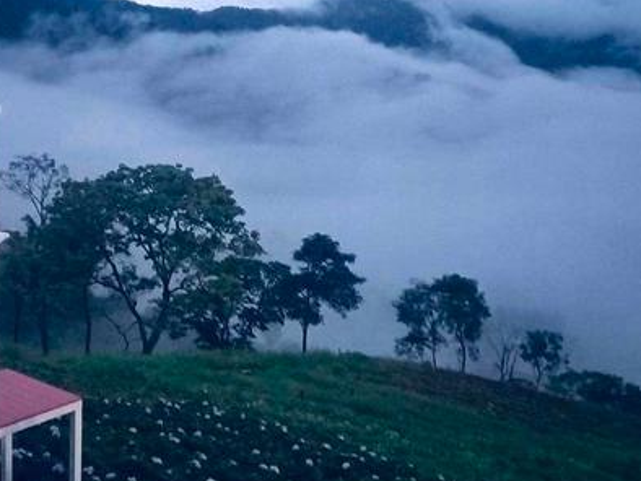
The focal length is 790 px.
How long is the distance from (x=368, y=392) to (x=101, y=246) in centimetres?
1179

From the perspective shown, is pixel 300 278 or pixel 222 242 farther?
pixel 300 278

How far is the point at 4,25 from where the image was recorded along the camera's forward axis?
74.3 m

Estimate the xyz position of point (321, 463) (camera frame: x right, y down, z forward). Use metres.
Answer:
(-0.03, 4.06, 14.90)

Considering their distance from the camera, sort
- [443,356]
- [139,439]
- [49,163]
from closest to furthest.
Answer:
[139,439] → [49,163] → [443,356]

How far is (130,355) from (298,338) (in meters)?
16.4

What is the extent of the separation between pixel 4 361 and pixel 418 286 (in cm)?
3673

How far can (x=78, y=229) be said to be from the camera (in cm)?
2939

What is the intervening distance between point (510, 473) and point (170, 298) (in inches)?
590

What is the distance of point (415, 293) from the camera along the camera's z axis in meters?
54.3

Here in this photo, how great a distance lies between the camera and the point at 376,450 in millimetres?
17489

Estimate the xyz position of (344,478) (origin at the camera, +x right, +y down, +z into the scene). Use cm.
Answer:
(37, 421, 1456)

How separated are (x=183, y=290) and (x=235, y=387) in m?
9.34

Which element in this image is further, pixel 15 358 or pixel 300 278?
pixel 300 278

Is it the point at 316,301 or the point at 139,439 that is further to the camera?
the point at 316,301

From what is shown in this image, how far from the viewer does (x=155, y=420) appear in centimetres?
1507

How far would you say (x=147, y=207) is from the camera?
29.2 m

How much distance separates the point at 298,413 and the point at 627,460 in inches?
417

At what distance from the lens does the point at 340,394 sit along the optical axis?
919 inches

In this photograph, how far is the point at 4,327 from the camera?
3816cm

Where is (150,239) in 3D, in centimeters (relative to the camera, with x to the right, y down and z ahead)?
(-651, -1, 2972)

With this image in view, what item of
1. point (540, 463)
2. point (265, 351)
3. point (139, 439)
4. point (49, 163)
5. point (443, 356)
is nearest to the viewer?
point (139, 439)

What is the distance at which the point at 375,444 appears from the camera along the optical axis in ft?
59.7
